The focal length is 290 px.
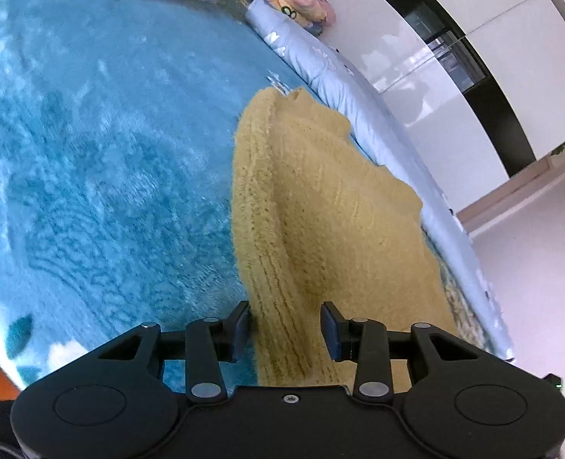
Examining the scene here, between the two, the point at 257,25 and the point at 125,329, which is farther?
the point at 257,25

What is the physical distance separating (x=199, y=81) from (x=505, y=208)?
3.883 meters

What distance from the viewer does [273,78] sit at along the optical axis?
462 millimetres

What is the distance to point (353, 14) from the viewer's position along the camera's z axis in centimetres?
143.1

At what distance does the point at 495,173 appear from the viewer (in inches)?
62.98

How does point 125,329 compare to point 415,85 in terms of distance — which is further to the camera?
point 415,85

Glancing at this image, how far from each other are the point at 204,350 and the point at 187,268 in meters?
0.077

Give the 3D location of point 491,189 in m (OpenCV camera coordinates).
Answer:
(1.508, -0.307, 1.663)

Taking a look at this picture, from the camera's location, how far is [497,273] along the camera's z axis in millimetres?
2344

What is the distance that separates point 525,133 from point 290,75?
6.209ft

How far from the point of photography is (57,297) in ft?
0.296

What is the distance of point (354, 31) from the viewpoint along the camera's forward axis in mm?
1491

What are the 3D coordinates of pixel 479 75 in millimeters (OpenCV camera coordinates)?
(1280, -1025, 1342)

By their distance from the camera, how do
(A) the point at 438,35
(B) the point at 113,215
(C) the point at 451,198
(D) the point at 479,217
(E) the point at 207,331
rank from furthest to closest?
(D) the point at 479,217
(C) the point at 451,198
(A) the point at 438,35
(B) the point at 113,215
(E) the point at 207,331

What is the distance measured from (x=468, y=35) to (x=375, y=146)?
1.582 metres

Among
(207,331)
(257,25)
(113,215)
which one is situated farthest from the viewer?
(257,25)

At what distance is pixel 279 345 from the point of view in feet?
0.451

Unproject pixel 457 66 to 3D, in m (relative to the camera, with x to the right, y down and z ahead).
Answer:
(1.122, -1.072, 1.378)

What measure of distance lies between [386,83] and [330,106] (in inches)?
52.89

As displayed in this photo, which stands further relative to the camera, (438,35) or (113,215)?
(438,35)

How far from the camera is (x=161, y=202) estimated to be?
156 millimetres

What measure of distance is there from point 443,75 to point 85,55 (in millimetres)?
1959

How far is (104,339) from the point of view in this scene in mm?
97
